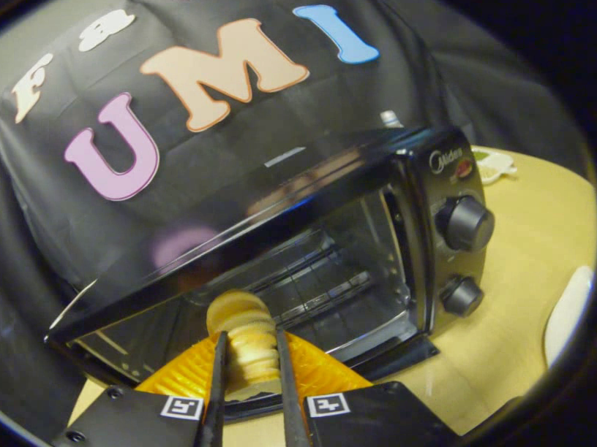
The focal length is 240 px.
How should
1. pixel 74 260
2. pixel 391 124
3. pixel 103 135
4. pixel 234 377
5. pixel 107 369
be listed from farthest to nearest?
pixel 74 260
pixel 103 135
pixel 391 124
pixel 107 369
pixel 234 377

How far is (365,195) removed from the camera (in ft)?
0.374

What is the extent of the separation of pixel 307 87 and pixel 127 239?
706mm

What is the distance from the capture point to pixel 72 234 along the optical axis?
0.510 m

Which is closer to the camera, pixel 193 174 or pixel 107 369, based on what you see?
pixel 107 369

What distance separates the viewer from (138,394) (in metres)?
0.046

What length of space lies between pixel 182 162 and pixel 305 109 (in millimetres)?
346

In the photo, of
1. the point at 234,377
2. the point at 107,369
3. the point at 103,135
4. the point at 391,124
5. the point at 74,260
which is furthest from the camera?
the point at 74,260

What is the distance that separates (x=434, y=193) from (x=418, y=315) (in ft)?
0.413

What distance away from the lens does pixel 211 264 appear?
0.102 metres

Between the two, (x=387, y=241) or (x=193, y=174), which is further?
(x=193, y=174)

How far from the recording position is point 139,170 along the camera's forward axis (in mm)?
515

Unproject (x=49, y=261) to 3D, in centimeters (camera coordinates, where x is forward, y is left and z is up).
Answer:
(47.7, 85.3, -13.2)

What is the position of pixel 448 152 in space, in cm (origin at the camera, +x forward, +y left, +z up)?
(11.0, -8.6, 4.7)

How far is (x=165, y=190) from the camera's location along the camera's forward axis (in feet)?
1.816

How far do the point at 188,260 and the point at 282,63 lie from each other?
2.033ft

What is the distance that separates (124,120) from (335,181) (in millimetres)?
643

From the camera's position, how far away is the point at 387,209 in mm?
145

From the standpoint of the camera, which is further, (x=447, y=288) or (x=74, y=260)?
(x=74, y=260)

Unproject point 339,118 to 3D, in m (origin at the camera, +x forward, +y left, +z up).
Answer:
(0.578, -0.119, 0.319)

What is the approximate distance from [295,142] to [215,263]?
0.538m

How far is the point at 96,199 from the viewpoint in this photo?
51.1cm

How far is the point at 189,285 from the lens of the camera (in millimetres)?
101
